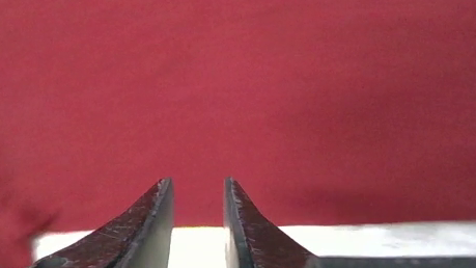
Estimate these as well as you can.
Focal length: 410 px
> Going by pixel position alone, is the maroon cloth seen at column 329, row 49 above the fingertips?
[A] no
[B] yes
[B]
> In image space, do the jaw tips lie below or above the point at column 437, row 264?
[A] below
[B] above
[B]
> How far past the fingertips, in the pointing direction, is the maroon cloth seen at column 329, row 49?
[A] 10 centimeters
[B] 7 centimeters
[A]
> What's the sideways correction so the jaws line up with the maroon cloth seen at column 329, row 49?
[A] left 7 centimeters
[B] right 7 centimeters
[B]
